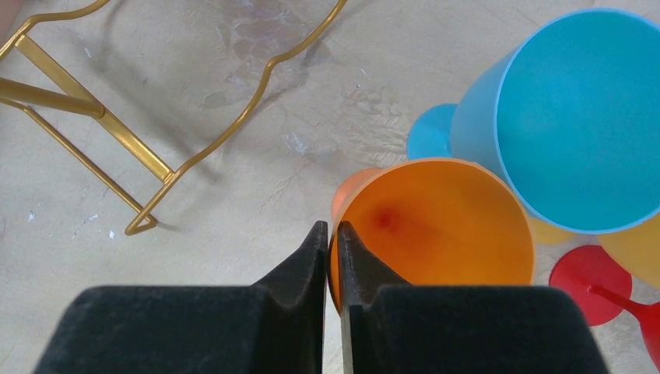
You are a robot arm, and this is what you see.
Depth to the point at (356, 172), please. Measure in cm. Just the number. 29.3
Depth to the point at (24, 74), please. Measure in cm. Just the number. 28.4
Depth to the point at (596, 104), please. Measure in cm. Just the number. 16.4
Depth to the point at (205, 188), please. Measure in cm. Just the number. 29.3
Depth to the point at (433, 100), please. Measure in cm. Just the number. 28.9
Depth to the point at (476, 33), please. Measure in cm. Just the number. 28.5
